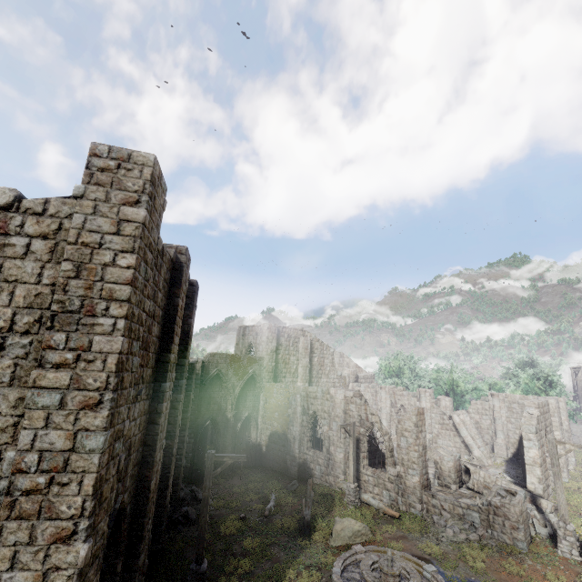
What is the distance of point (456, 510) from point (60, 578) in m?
18.0

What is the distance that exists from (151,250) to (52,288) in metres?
2.00

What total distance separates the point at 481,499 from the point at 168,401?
19935 millimetres

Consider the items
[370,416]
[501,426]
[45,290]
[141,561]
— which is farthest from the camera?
[501,426]

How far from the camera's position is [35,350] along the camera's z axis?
17.7ft

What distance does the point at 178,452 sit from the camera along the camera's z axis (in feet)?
57.4

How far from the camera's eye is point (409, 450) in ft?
57.5

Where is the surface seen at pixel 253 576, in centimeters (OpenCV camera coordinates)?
(-148, 1118, 1141)

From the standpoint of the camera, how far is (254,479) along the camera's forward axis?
23.0 m

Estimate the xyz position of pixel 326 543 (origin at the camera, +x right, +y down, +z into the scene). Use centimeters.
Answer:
(165, 1192, 1374)

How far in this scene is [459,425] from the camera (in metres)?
28.0

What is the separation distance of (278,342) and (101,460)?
26.5 metres

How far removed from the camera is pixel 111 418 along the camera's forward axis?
17.5 feet

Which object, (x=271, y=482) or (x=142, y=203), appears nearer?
(x=142, y=203)

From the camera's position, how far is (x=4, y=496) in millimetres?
4668

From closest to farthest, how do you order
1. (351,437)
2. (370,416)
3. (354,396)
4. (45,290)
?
1. (45,290)
2. (351,437)
3. (370,416)
4. (354,396)

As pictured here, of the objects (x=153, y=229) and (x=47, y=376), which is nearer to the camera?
(x=47, y=376)

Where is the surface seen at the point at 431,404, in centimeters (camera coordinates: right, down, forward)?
(1479, 1192, 3064)

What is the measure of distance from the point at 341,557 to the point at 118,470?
414 inches

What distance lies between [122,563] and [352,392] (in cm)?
1615

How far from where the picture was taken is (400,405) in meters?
33.0

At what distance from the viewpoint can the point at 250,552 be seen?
13.1m

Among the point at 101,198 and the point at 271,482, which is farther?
the point at 271,482
